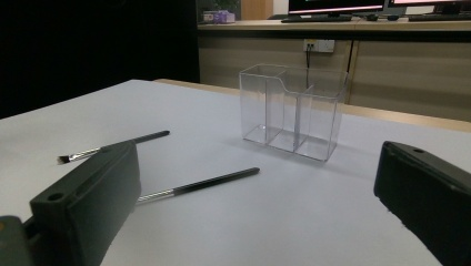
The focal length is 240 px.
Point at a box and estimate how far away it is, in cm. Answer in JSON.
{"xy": [291, 96], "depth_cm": 28.8}
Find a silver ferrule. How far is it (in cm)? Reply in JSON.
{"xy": [167, 193], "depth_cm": 25.9}
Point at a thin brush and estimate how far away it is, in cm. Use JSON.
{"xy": [64, 159], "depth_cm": 32.9}
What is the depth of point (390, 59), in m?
1.27
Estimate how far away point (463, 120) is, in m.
1.21
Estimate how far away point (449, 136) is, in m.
0.34
